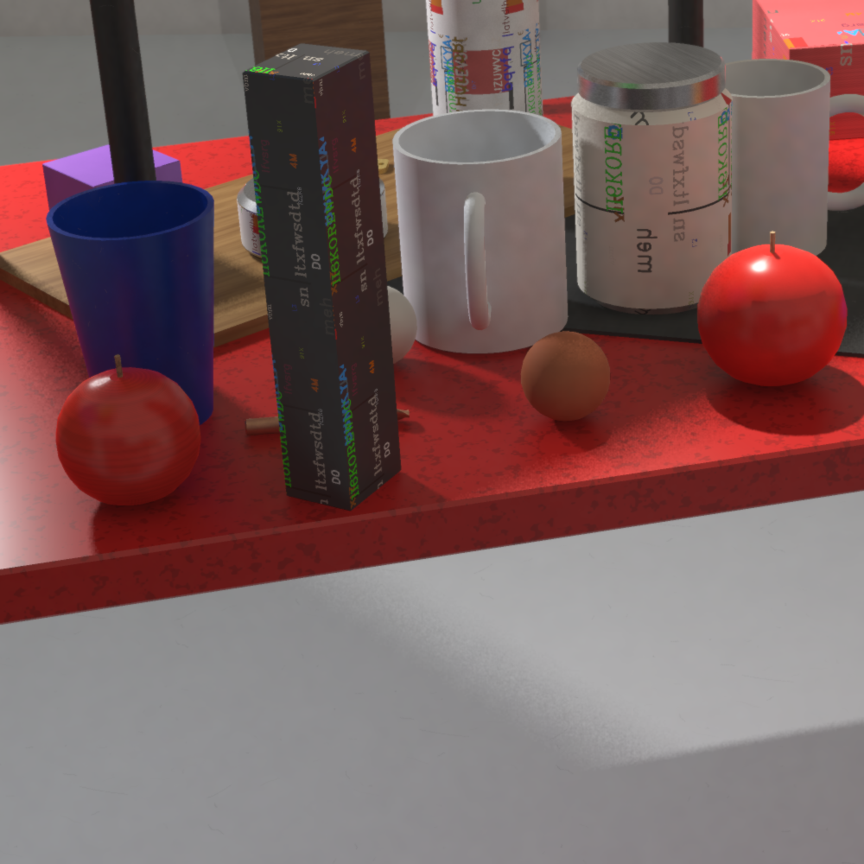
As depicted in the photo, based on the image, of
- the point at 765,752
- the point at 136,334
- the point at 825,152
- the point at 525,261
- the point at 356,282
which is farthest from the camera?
the point at 765,752

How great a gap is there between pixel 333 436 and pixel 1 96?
122.56 inches

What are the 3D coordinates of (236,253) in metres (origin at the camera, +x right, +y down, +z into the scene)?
(-0.113, -0.103, 1.219)

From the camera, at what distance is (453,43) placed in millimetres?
1216

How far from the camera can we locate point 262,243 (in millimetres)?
909

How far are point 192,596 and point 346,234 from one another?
1370mm

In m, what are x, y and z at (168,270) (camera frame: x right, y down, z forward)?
(-0.123, -0.075, 0.983)

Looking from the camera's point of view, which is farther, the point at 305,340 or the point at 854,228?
the point at 854,228

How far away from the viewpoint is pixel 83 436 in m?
0.934

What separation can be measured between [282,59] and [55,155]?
275.8cm

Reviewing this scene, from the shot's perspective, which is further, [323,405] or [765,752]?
[765,752]

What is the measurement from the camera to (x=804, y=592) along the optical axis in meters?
2.161

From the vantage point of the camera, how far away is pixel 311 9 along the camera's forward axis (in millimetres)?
3338

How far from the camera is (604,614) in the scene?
2.146m

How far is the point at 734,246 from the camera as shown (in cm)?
116.9

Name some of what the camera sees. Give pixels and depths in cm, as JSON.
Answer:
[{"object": "jar", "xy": [651, 174], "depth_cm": 107.7}, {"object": "box", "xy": [324, 270], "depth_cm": 89.7}]

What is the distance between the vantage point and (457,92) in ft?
4.029

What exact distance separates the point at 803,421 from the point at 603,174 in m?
0.177
